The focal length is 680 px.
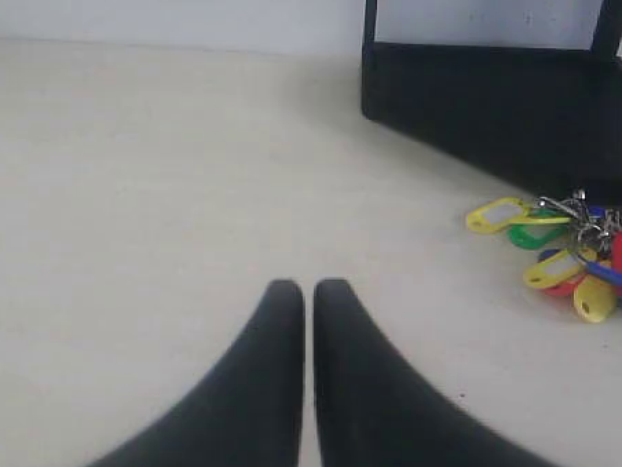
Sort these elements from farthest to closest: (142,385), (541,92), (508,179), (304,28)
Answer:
(304,28) → (541,92) → (508,179) → (142,385)

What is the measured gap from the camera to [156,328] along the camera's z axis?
37.7 cm

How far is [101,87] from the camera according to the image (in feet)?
2.029

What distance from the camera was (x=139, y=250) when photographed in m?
0.430

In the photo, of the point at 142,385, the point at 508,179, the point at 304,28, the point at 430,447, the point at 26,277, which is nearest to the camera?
the point at 430,447

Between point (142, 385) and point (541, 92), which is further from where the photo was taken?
point (541, 92)

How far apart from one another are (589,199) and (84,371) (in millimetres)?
341

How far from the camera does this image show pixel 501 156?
19.71 inches

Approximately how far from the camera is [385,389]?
79 mm

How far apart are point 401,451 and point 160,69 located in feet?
2.078

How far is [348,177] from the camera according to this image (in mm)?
502

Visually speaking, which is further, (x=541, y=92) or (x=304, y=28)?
(x=304, y=28)

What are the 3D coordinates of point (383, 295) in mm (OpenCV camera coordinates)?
(42, 36, 401)

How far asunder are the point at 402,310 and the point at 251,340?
12.05 inches

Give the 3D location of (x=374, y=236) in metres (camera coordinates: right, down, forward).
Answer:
(0.042, 0.002, 0.445)

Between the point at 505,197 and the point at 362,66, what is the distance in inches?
7.42

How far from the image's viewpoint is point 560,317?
1.268 feet

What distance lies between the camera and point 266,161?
0.519 m

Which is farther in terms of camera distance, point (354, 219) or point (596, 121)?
point (596, 121)

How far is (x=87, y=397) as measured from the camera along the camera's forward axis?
0.342 metres

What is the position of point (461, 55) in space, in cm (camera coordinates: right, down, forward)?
(14.9, -17.5, 65.8)

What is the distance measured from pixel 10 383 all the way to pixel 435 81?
1.414 ft

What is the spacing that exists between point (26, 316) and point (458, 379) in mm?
237
